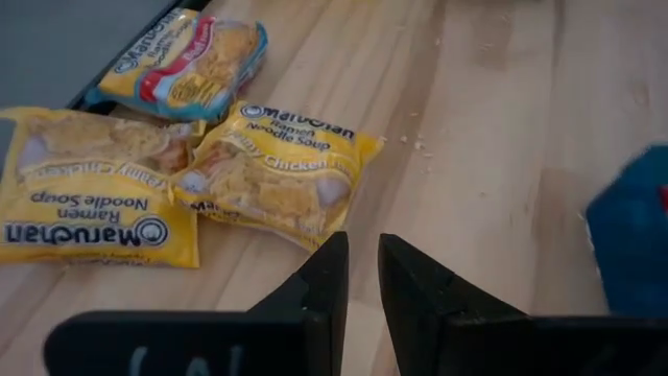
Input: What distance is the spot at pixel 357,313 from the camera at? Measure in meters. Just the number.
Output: 0.234
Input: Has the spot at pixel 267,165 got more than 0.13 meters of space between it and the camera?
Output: Yes
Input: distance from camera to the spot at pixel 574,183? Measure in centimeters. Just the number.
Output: 28.8
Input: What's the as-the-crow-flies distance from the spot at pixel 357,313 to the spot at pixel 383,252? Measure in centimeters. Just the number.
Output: 15.4
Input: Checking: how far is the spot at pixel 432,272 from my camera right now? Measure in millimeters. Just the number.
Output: 76
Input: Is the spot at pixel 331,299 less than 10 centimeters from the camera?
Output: Yes
